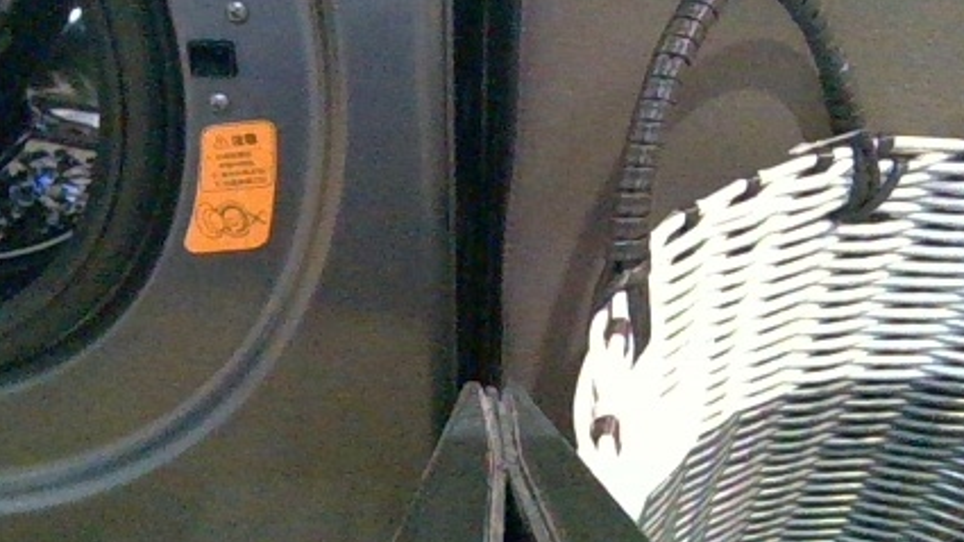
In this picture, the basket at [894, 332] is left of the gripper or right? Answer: right
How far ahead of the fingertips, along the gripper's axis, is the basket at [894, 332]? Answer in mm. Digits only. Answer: 231
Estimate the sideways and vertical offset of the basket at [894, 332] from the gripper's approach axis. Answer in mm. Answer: right 206 / down 171
